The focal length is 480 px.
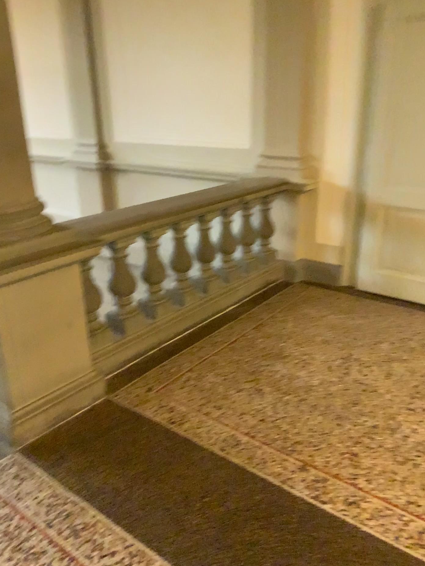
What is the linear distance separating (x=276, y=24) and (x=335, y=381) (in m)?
2.91

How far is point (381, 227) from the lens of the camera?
3.88m

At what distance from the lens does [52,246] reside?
223cm

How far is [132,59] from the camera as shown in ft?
15.5

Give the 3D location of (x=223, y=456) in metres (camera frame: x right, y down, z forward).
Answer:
(0.05, 0.80, 2.24)

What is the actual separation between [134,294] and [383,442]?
1.78 metres

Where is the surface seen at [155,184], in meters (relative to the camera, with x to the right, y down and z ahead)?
(-0.58, -1.01, 4.94)

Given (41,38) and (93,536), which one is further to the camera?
(41,38)

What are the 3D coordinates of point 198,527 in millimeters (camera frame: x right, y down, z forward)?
(-53, 939, 1868)

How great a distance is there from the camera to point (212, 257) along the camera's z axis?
12.3ft

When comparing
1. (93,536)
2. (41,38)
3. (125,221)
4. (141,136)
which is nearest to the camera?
(93,536)

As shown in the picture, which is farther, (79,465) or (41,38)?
(79,465)

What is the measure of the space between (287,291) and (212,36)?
245cm

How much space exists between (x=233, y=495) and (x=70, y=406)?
3.33ft

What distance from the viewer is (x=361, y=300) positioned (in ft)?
12.7

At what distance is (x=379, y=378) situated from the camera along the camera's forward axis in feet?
9.23

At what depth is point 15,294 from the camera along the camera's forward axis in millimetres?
2221

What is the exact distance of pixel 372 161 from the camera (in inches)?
147

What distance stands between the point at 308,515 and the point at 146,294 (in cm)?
182

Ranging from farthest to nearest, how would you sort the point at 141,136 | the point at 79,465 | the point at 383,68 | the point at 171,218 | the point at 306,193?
the point at 141,136
the point at 306,193
the point at 383,68
the point at 171,218
the point at 79,465

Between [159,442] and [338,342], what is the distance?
147cm

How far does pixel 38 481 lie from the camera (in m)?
2.11

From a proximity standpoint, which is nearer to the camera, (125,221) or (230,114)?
(125,221)
